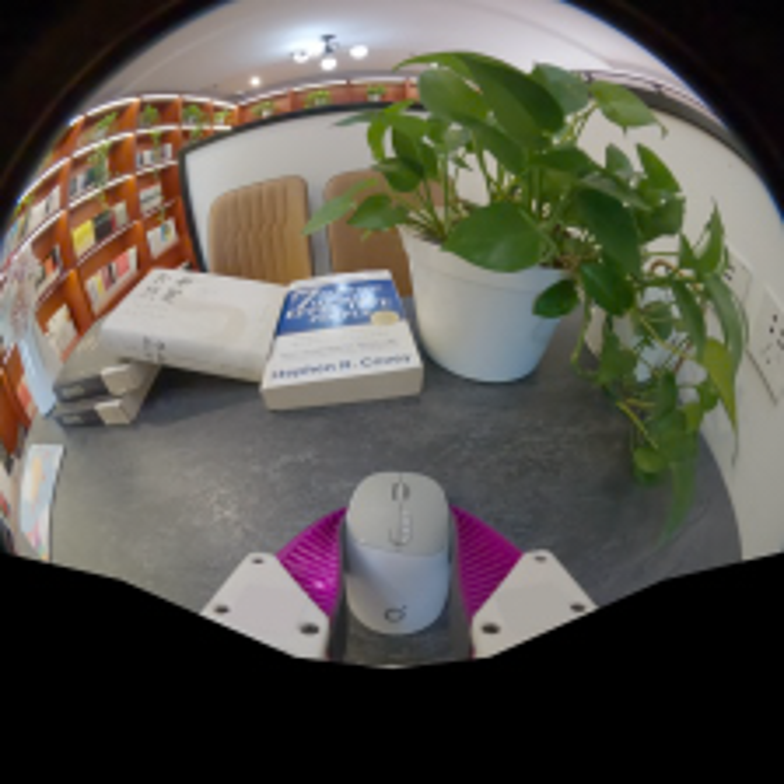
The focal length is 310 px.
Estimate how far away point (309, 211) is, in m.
0.943
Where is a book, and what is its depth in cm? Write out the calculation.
Pixel: (337, 337)
Endpoints: (273, 347), (408, 330)
Span in pixels = sqrt((408 - 273)**2 + (347 - 330)**2) = 136 px
True span ~ 13.3 cm
Depth = focal length * true span / span in pixels = 310 * 13.3 / 136 = 30.3 cm
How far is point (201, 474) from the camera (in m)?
0.214
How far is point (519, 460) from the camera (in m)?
0.222
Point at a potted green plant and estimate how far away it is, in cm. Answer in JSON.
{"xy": [484, 288], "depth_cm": 20.0}
